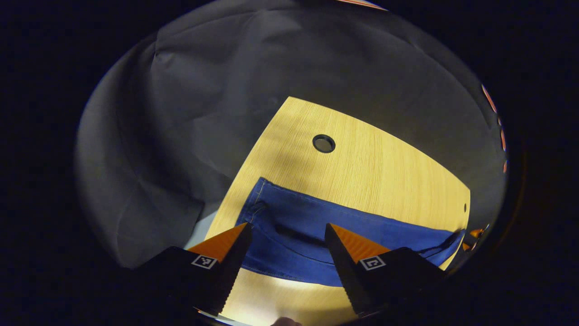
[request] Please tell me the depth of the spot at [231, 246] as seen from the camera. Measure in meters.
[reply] Approximately 0.093 m.
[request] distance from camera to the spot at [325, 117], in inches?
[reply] Approximately 16.4 in.
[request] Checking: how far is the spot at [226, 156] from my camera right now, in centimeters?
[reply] Approximately 65.5 cm.
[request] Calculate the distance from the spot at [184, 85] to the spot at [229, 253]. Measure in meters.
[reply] Approximately 0.516 m.
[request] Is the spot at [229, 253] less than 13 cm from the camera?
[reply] Yes.
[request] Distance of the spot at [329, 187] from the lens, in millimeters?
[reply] Approximately 306 mm.
